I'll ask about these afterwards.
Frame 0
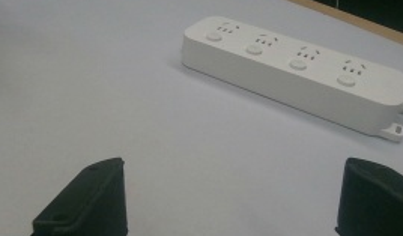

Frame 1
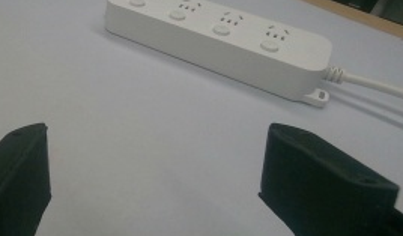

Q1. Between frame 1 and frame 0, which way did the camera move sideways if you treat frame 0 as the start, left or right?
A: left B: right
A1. B

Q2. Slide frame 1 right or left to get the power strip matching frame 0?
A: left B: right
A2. B

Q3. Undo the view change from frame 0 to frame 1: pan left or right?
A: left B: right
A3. A

